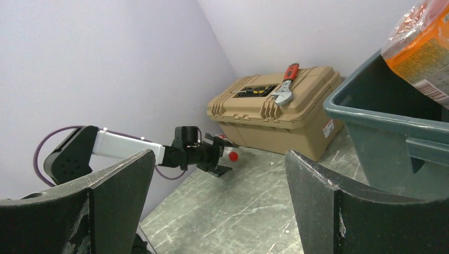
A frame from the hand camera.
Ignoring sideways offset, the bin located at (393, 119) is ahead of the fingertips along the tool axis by 0.048 m.
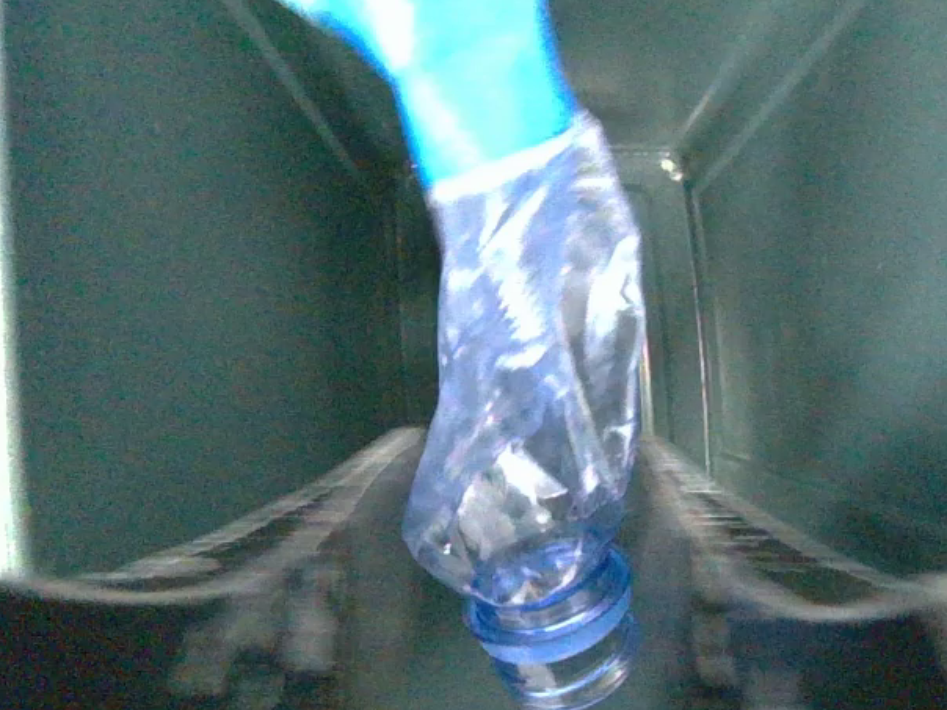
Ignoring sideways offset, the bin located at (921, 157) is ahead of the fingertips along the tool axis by 0.129 m.
